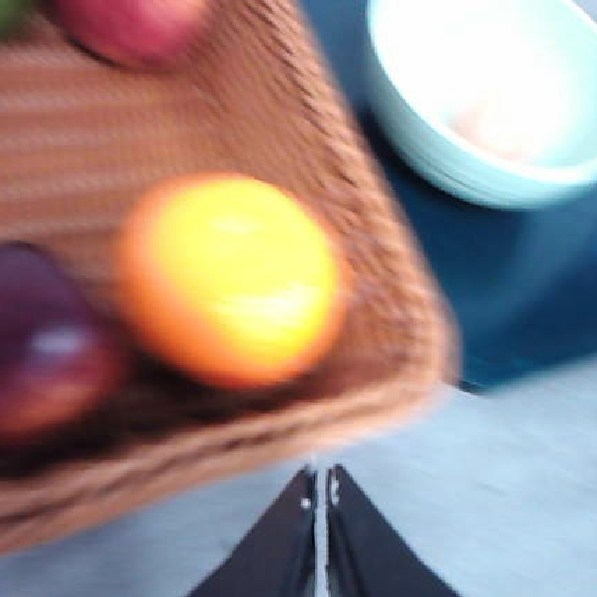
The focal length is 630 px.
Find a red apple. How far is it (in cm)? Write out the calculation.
Position in the image: (137, 34)
Edges: (70, 34), (202, 34)
Size in the image = 202 − 70 = 132 px
Physical size ≈ 5.7 cm
Distance = focal length × physical size ÷ size in the image = 630 × 5.7 ÷ 132 = 27.2 cm
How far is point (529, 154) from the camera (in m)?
0.349
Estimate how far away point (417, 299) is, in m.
0.228
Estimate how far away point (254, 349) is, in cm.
20.5
